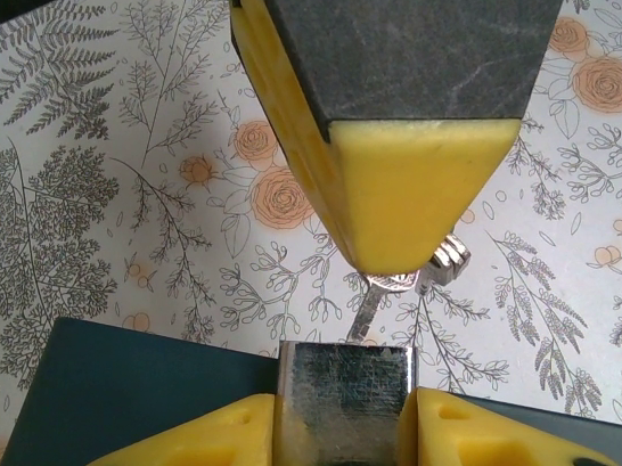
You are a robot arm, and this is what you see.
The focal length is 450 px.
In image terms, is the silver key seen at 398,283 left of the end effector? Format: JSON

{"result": false}

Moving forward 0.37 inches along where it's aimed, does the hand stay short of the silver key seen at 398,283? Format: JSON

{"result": true}

